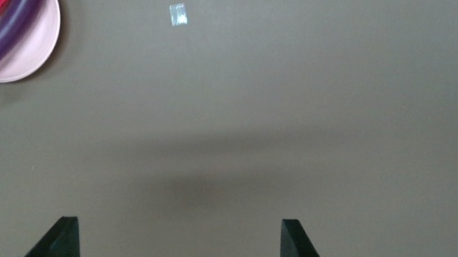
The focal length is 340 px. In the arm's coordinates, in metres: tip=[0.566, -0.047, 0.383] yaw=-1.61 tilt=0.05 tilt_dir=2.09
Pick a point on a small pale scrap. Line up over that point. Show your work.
Small pale scrap: at (178, 11)
Where the gripper would land: (206, 107)
Offset right in the picture ~ -0.042 m
Offset up in the picture ~ 0.151 m
Picture right, in the arm's axes = (cos(yaw), sin(yaw)) = (cos(-1.61), sin(-1.61)) = (-0.039, -0.999)
Picture up, in the arm's axes = (-sin(yaw), cos(yaw)) = (0.999, -0.039)
Move = offset right * picture right + offset up * picture up = -0.042 * (-0.039, -0.999) + 0.151 * (0.999, -0.039) = (0.152, 0.036) m
Target = tip + move = (0.566, -0.047) + (0.152, 0.036) = (0.718, -0.011) m
Distance to move = sqrt(0.152**2 + 0.036**2) = 0.156 m
Lined up already (within 0.02 m)? 0.156 >= 0.02, so no
